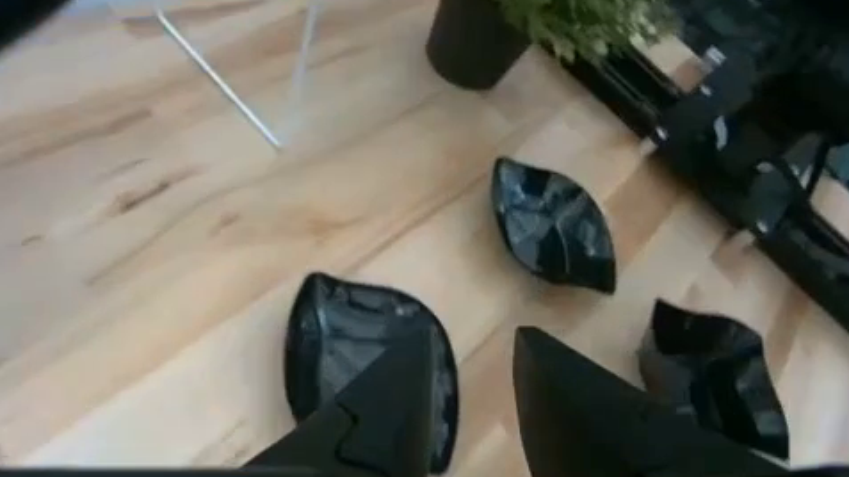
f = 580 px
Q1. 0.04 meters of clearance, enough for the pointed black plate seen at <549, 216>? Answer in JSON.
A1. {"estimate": false}

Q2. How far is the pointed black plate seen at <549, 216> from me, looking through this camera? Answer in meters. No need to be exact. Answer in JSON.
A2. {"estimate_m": 0.37}

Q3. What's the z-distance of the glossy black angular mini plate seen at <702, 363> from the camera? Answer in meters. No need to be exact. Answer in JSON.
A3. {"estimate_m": 0.35}

